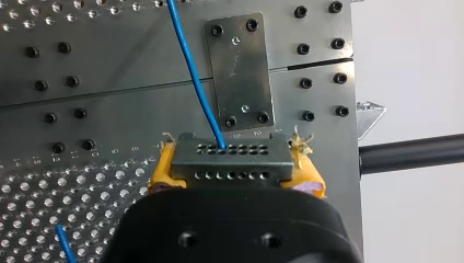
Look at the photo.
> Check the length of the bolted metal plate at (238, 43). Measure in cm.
I'd guess 9.9 cm.
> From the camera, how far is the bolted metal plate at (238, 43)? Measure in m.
I'd say 0.290 m.
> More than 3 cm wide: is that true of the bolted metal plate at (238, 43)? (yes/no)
Yes.
